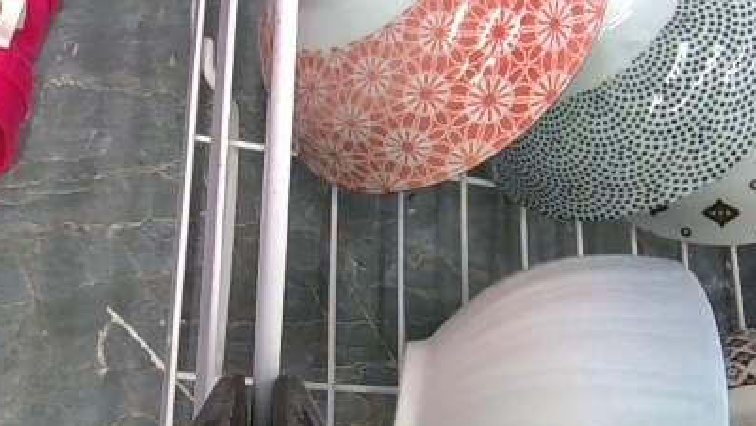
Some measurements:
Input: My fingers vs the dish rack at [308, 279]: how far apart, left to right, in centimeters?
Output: Right: 1.9 centimeters.
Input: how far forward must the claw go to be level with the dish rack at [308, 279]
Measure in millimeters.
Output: 118 millimeters.
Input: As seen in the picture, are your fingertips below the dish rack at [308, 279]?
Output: Yes.
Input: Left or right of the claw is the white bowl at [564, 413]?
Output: Right.
